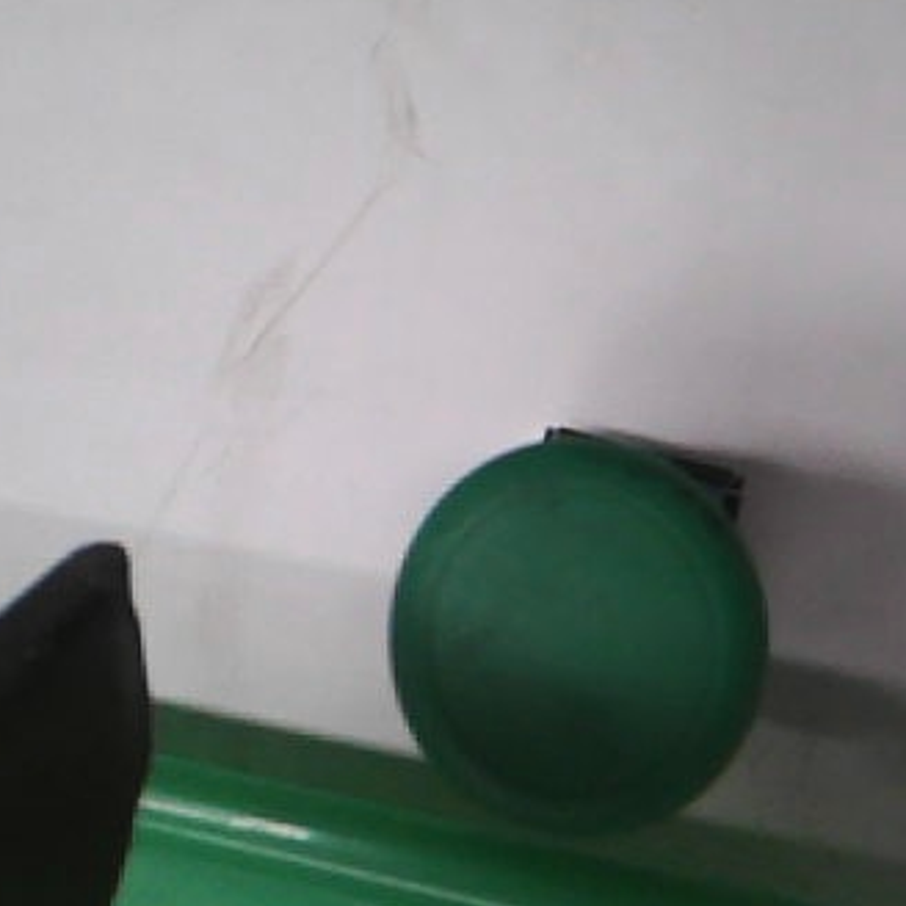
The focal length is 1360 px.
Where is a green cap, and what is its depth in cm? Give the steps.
Position in the image: (575, 628)
Edge pixels: (532, 820), (626, 445)
Apparent span = √((626 - 532)² + (820 - 445)²) = 387 px
True span ≈ 3.8 cm
Distance from the camera = focal length × true span / apparent span = 1360 × 3.8 / 387 = 13.4 cm
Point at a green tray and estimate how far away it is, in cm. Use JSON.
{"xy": [274, 854], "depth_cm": 18.5}
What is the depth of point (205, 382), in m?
0.226
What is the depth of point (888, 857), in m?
0.199
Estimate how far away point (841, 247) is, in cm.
21.6
